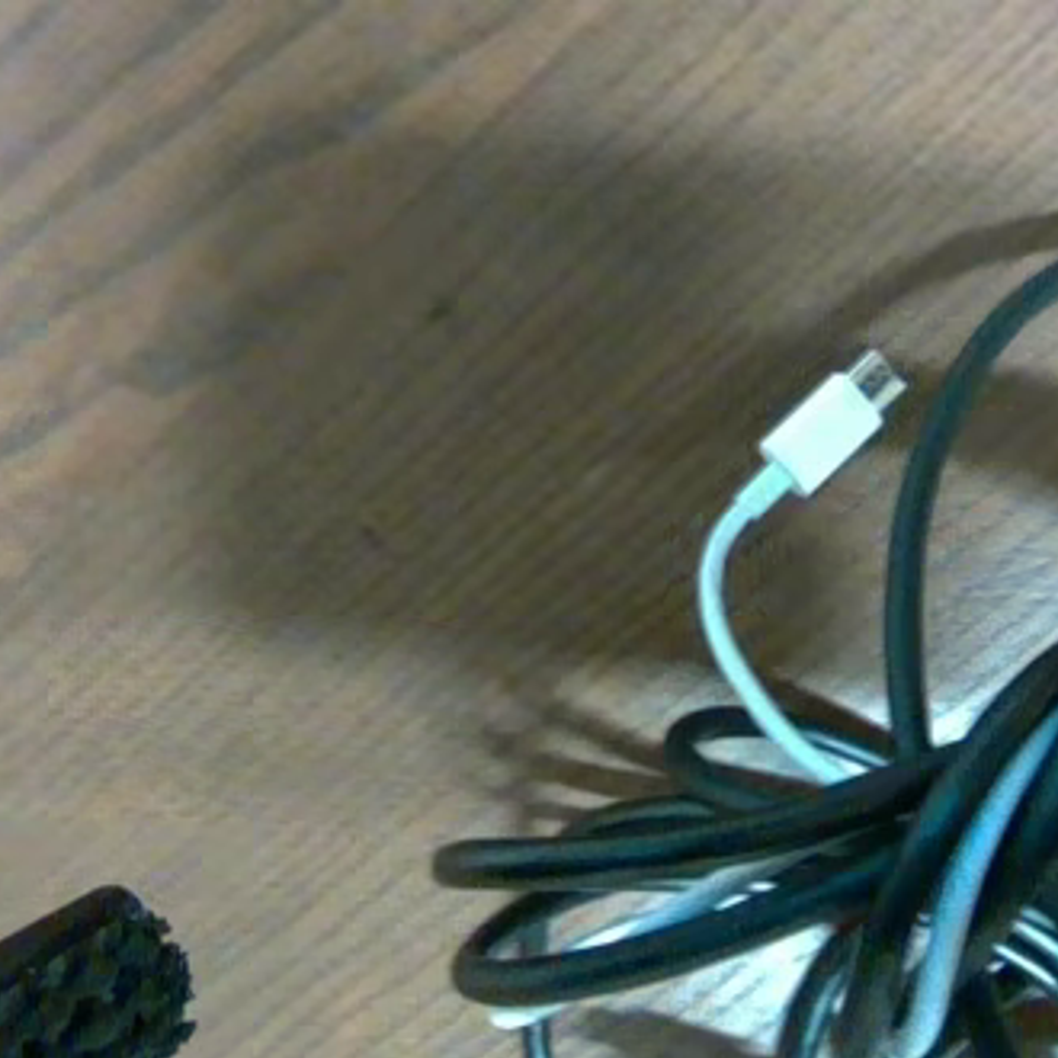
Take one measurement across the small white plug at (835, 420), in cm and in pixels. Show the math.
True size: about 2.3 cm
Opposite edges: (782, 470), (892, 368)
Apparent size = sqrt((892 - 782)^2 + (470 - 368)^2) = 150 px
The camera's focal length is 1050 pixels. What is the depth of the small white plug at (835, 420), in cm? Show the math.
Depth = focal length * true size / apparent size = 1050 * 2.3 / 150 = 16.1 cm
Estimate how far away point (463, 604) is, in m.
0.17
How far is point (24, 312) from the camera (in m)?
0.17
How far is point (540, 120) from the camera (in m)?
0.16
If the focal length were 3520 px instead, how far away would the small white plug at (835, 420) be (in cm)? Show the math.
Depth = focal length * true size / apparent size = 3520 * 2.3 / 150 = 54.0 cm
